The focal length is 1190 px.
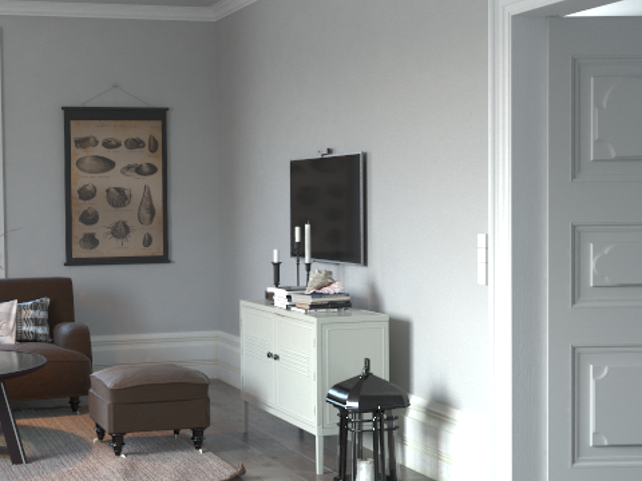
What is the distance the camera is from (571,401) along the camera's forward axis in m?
5.10

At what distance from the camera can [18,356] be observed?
6.34 meters

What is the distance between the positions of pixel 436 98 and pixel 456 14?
0.41m

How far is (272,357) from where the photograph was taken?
6265 millimetres

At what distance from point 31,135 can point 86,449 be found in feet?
9.52

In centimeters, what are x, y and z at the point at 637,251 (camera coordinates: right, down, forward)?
(131, 5, 510)

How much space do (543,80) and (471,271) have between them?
2.94 ft

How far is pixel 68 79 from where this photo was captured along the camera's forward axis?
836 centimetres

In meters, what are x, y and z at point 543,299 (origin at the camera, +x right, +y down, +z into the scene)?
(0.93, 0.25, 5.10)

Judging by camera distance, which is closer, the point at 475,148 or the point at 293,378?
the point at 475,148

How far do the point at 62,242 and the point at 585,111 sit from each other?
4443mm

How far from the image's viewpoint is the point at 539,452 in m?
5.11

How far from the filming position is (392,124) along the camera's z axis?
19.9 ft

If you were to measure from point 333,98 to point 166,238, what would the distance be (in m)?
2.36

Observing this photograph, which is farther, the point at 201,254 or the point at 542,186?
the point at 201,254

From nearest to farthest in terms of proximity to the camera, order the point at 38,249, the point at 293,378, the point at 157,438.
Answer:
the point at 293,378 → the point at 157,438 → the point at 38,249

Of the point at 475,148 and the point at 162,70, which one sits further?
the point at 162,70

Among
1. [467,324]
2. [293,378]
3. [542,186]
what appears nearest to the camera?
[542,186]

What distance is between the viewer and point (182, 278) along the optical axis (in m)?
8.72

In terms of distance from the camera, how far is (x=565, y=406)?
5103mm

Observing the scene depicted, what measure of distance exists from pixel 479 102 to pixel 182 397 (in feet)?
6.95

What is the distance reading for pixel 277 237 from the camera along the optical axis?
7.65m

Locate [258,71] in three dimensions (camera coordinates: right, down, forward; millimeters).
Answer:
(-417, -1127, 7917)
